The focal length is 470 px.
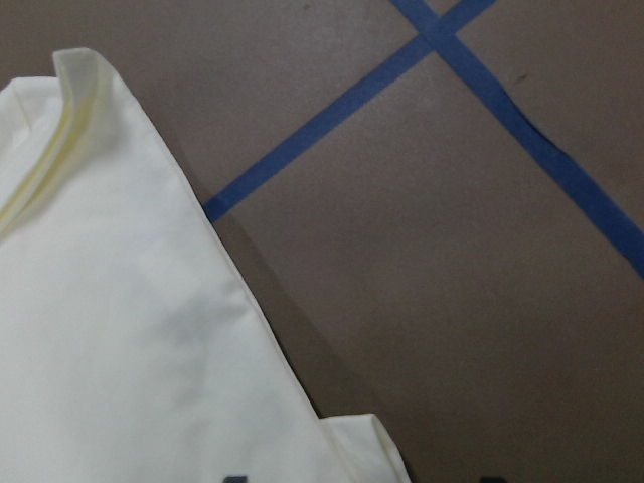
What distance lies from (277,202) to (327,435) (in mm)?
94

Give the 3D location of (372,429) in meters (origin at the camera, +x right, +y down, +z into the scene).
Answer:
(0.018, 0.068, 0.168)

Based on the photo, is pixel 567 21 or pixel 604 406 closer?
pixel 604 406

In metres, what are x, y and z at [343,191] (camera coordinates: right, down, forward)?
(0.008, -0.020, 0.190)

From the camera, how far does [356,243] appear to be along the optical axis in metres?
0.18

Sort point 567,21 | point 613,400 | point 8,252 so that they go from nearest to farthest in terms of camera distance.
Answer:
1. point 613,400
2. point 567,21
3. point 8,252

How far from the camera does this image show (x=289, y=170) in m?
0.20

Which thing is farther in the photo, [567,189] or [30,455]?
[30,455]

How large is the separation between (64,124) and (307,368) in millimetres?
165

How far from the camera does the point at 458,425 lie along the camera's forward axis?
16.3cm

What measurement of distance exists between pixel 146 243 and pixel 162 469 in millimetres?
93

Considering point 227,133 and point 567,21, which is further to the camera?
point 227,133

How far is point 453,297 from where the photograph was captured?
17.1cm

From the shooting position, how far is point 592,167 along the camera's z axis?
0.17 m

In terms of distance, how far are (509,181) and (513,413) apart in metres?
0.08

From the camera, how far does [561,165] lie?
0.17 meters

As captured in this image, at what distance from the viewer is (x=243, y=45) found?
21.7cm

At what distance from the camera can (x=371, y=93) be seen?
0.19 m

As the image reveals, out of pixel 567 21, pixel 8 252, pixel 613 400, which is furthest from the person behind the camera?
pixel 8 252

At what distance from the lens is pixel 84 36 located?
0.25 meters

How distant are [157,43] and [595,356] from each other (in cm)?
23.4

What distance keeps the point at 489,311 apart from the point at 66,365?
0.586 feet

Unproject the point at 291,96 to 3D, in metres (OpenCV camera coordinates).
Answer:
(-0.014, -0.063, 0.205)
